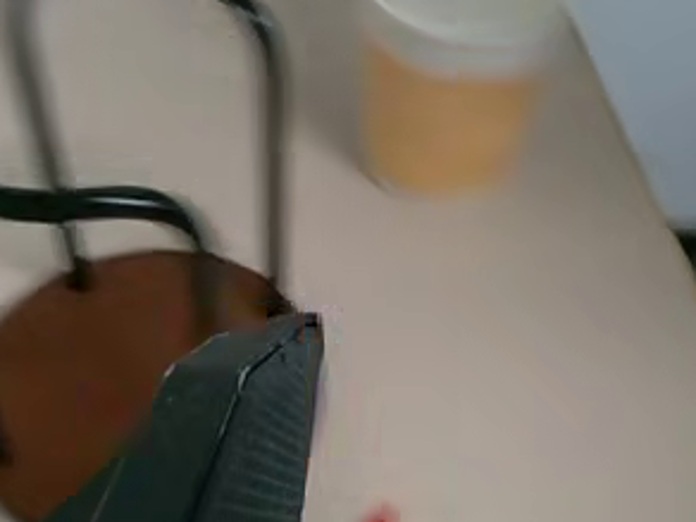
1. Pixel column 101, row 518 and pixel column 56, row 296: distance? Use centimetres. Answer in a sentence.
That's roughly 24.9 centimeters.
2. How far does pixel column 13, row 454 sit from pixel column 423, row 103? Use centimetres. Answer in a sentence.
It comes to 16.8 centimeters.
3. Give me the range from the camera to pixel column 101, row 518. Use centimetres. Answer in a sentence.
I'd estimate 6.8 centimeters.
4. Depth to pixel column 423, row 103, please. Use centimetres. Tell me briefly.
32.1 centimeters or so.
5. I need to know: is pixel column 106, row 284 over 70 centimeters from the camera?
No
